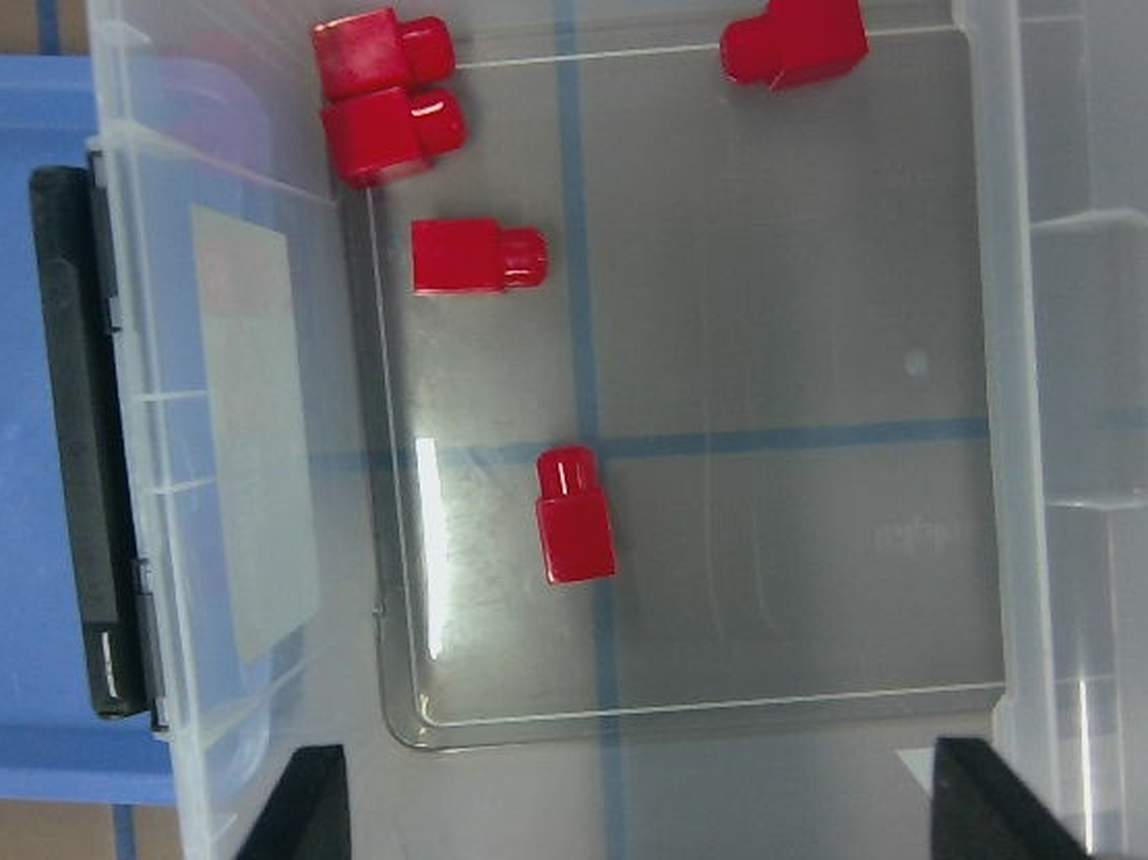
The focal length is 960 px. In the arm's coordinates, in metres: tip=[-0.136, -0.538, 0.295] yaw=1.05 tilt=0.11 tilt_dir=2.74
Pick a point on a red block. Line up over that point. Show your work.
Red block: pixel (809, 36)
Spot straight below the gripper: (602, 545)
Error right in the image ≈ 0.091 m
Error up in the image ≈ 0.213 m
Image right, in the arm's axes = (cos(yaw), sin(yaw)) = (cos(1.05), sin(1.05)) = (0.498, 0.867)
Image up, in the arm's axes = (-sin(yaw), cos(yaw)) = (-0.867, 0.498)
Move = error right × image right + error up × image up = 0.091 × (0.498, 0.867) + 0.213 × (-0.867, 0.498) = (-0.139, 0.185) m
Goal = tip + move = (-0.136, -0.538) + (-0.139, 0.185) = (-0.275, -0.353) m
Length of the move = √((-0.139)² + 0.185²) = 0.231 m
Lined up before the move (within 0.02 m)? 0.231 ≥ 0.02, so no
